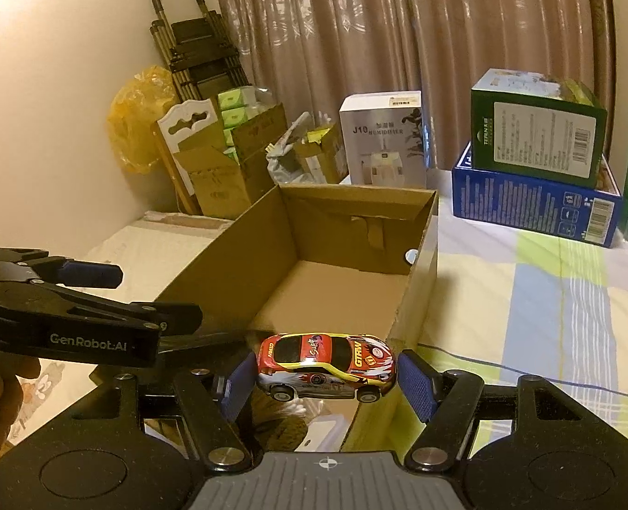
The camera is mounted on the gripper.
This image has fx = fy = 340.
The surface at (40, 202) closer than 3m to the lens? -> yes
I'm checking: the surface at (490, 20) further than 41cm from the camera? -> yes
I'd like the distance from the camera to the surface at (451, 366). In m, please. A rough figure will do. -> approx. 0.33m
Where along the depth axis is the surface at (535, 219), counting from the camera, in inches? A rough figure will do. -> approx. 18in
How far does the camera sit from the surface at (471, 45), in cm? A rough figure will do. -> approx. 112cm
